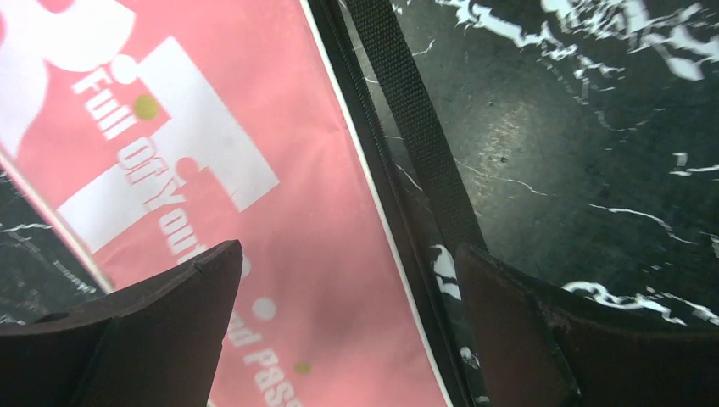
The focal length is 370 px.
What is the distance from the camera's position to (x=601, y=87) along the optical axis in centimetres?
16.6

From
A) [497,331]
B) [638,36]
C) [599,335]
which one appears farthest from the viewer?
[638,36]

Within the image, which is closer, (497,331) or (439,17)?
(497,331)

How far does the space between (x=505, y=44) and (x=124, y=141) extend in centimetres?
18.4

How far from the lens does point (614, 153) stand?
0.564ft

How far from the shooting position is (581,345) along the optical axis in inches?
2.66

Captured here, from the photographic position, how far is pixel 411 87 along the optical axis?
172 millimetres

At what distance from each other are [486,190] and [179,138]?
0.149 m

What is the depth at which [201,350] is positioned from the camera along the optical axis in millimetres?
110

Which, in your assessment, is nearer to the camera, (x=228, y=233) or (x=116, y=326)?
(x=116, y=326)

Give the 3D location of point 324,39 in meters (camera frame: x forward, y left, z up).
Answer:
(0.160, 0.012, 0.073)

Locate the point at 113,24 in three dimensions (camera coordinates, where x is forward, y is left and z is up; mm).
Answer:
(164, 108, 83)

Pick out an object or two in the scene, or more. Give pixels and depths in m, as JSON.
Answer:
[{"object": "bag", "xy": [254, 127], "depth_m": 0.169}]

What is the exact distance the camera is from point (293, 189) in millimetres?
172

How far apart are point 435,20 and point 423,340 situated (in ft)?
0.495

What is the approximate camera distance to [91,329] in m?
0.064

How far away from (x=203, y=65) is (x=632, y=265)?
22.8cm

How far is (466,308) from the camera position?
0.135m
